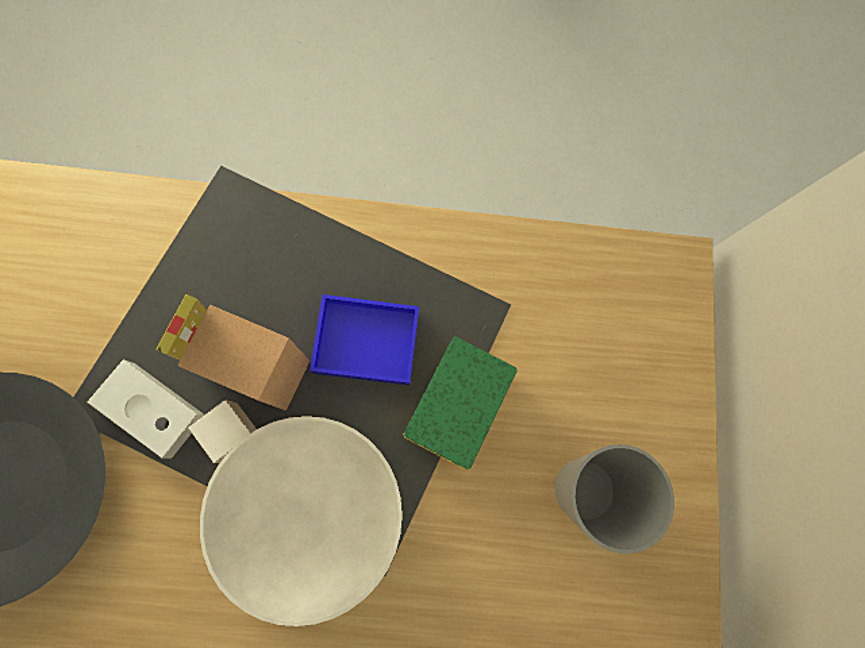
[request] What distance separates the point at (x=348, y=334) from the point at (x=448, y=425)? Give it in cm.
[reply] 14 cm
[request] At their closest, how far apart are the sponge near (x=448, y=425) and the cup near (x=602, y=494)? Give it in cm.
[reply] 8 cm
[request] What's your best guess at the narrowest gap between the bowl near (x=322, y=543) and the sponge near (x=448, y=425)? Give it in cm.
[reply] 3 cm
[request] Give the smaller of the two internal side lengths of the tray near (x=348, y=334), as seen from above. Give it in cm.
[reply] 7 cm
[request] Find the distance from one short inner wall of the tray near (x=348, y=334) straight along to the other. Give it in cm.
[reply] 9 cm
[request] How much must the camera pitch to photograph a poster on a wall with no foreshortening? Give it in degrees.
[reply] 77 deg
